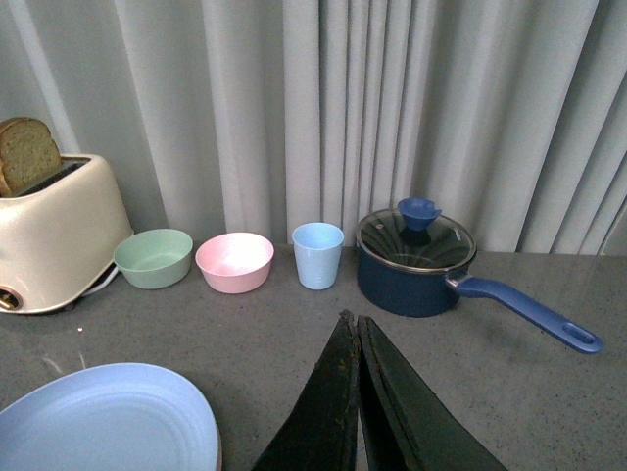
The light blue plate near (x=102, y=418) to the spot at (x=453, y=94), how far? Tell me briefly.
=> About 23.6 inches, straight-line.
Q: distance between the spot at (x=548, y=36) and the spot at (x=163, y=119)? Tell me briefly.
=> Somewhere around 21.4 inches.
Can you tell if the spot at (x=453, y=94) is closer to the camera than the light blue plate near (x=102, y=418)?
=> no
Let me check the distance from the spot at (x=479, y=349) to the spot at (x=85, y=380). Tell me briefly.
=> My estimate is 17.9 inches.
between the spot at (x=85, y=380) and the spot at (x=482, y=316) which is further from camera
Tell me briefly.
=> The farther one is the spot at (x=482, y=316).
quick check: the spot at (x=163, y=119) or the spot at (x=548, y=36) closer to cam? Tell me briefly.
=> That would be the spot at (x=548, y=36).
Which one is farther, camera-wise: the spot at (x=479, y=349) or the spot at (x=134, y=280)? Tell me briefly.
=> The spot at (x=134, y=280) is deeper.
